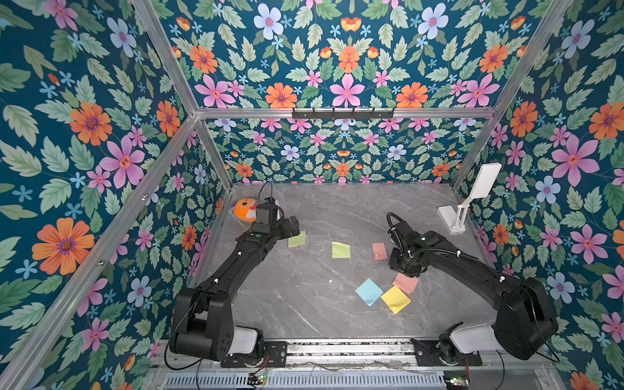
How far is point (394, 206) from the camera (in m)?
1.14
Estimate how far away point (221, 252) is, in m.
0.99
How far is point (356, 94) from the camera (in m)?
0.91
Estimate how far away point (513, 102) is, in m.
0.89
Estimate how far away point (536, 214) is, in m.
0.80
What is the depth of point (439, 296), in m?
0.87
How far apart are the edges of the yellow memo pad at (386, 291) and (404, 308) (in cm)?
8.3
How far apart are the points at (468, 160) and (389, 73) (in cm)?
57.6
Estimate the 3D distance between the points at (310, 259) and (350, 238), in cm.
19.5
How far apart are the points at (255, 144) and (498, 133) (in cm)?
102.8
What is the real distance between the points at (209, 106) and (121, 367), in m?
0.89
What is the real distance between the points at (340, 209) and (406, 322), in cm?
53.8
